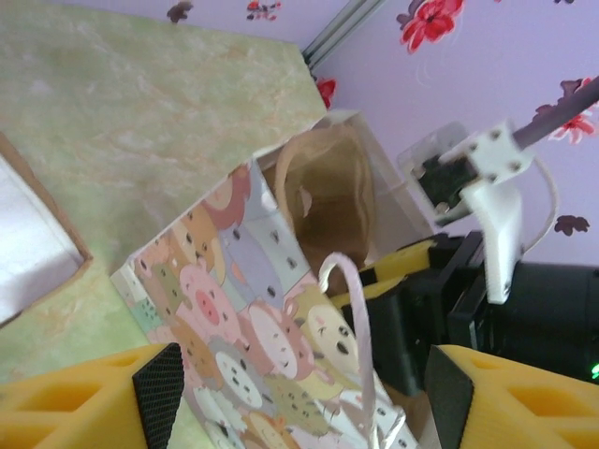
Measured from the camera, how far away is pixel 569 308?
0.148 meters

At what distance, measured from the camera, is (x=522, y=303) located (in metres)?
0.158

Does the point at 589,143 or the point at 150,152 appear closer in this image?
the point at 150,152

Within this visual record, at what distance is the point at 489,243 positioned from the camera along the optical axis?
153 millimetres

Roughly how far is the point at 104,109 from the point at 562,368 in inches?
18.61

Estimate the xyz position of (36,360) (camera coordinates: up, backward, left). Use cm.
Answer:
(-11.6, -30.9, 22.3)

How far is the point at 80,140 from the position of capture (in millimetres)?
394

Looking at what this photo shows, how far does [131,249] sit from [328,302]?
286mm

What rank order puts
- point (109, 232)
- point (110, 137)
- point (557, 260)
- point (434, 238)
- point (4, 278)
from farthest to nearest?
point (557, 260) → point (110, 137) → point (109, 232) → point (4, 278) → point (434, 238)

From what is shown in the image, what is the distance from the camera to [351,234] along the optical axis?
27.5cm

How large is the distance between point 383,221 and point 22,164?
0.979 feet

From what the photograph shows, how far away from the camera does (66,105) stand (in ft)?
1.307

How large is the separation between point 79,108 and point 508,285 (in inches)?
17.48

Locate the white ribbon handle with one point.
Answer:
(362, 329)

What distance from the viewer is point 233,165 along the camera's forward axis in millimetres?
517

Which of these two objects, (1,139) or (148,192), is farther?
(148,192)

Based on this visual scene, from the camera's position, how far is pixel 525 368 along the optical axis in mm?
71

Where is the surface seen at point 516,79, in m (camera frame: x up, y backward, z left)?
(0.220, -0.552, -0.328)
